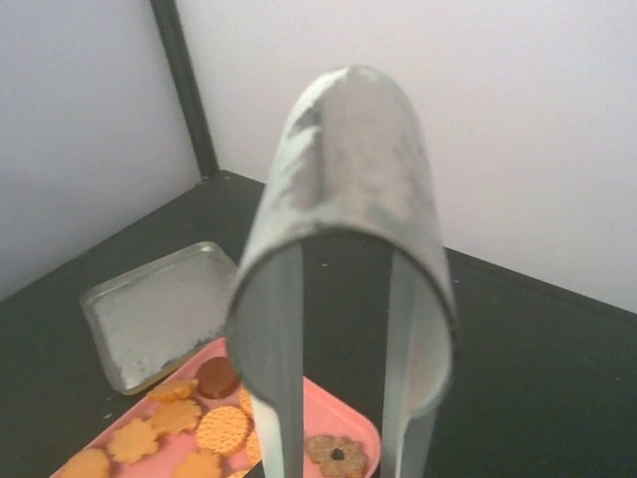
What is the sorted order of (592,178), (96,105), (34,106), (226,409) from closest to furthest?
(226,409), (592,178), (34,106), (96,105)

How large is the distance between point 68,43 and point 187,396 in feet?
1.690

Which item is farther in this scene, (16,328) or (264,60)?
(264,60)

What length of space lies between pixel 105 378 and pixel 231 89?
471 millimetres

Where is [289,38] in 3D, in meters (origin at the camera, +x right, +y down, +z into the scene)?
(-0.039, -0.271, 0.583)

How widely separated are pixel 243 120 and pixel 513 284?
1.624ft

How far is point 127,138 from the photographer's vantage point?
72.2 centimetres

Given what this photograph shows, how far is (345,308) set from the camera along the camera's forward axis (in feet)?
1.670

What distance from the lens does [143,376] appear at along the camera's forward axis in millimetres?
455

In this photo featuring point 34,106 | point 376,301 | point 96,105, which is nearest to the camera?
point 376,301

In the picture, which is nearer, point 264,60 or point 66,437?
point 66,437

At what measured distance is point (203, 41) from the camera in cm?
69.0

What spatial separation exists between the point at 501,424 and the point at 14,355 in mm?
532

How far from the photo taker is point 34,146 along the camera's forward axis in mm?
618

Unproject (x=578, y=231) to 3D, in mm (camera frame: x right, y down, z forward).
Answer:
(293, -8, 472)

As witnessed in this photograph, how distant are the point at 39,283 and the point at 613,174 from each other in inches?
28.36

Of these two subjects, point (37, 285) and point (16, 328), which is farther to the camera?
point (37, 285)

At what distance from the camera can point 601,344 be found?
432 mm

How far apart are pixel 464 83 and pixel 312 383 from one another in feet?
1.168

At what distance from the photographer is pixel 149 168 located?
2.528ft

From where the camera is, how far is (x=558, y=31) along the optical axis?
0.386 m

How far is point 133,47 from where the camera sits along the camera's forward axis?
2.233 feet

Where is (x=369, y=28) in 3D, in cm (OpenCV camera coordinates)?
(6.0, -24.6, 50.1)
